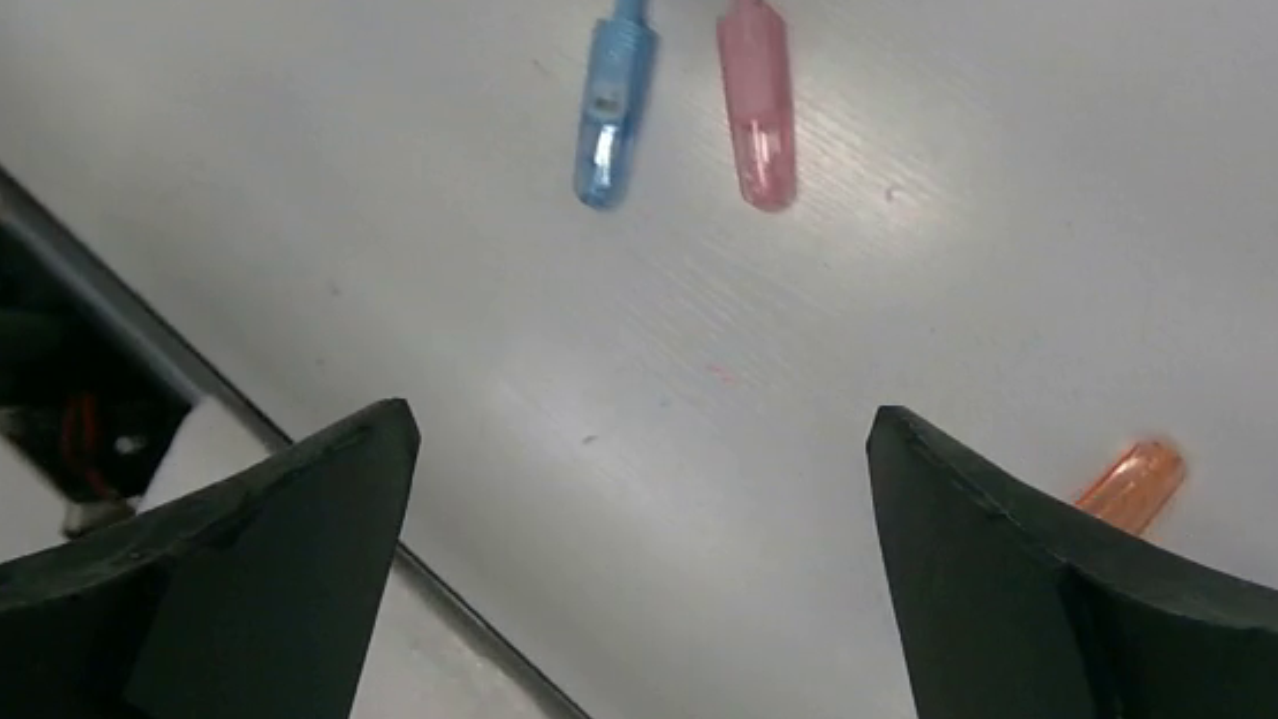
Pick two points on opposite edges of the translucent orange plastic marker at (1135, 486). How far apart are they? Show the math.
Real size ≈ 2.2 cm
Opposite edges: (1114, 465), (1158, 509)
Size in pixels = sqrt((1158 - 1114)^2 + (509 - 465)^2) = 62 px
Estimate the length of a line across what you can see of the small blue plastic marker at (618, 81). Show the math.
Real size ≈ 2.6 cm
Opposite edges: (588, 77), (645, 86)
Size in pixels = sqrt((645 - 588)^2 + (86 - 77)^2) = 58 px
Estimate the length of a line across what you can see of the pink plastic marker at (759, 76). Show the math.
Real size ≈ 2.7 cm
Opposite edges: (724, 80), (789, 74)
Size in pixels = sqrt((789 - 724)^2 + (80 - 74)^2) = 65 px
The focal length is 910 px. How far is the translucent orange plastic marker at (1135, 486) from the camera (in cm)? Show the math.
Distance = focal length * real size / size in pixels = 910 * 2.2 / 62 = 32.3 cm
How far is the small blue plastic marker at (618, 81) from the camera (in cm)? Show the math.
Distance = focal length * real size / size in pixels = 910 * 2.6 / 58 = 40.8 cm
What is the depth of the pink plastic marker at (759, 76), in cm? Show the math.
Distance = focal length * real size / size in pixels = 910 * 2.7 / 65 = 37.8 cm
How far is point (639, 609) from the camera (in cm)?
41.4
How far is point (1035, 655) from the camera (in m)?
0.08
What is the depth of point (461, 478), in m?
0.45
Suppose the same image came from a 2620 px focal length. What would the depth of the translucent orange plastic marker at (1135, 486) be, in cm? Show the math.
Distance = focal length * real size / size in pixels = 2620 * 2.2 / 62 = 93.0 cm
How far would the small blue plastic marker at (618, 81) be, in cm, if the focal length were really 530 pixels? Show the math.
Distance = focal length * real size / size in pixels = 530 * 2.6 / 58 = 23.8 cm
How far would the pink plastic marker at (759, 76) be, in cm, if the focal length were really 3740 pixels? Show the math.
Distance = focal length * real size / size in pixels = 3740 * 2.7 / 65 = 155.4 cm
